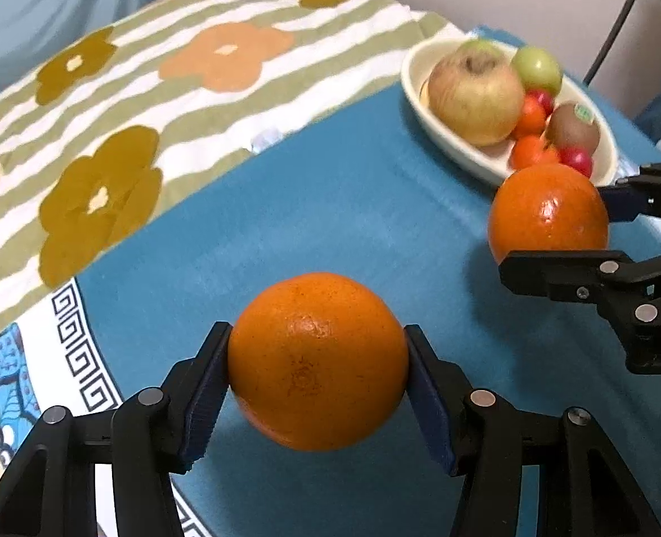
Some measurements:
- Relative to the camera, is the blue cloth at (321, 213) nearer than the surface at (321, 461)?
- No.
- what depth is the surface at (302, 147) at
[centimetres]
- 24.3 centimetres.
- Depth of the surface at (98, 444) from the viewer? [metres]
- 0.059 metres.
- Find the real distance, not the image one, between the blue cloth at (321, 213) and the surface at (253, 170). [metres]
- 0.062 metres.
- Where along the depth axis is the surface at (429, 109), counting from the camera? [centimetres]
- 22.0 centimetres.
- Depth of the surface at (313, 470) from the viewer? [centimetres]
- 15.1 centimetres.
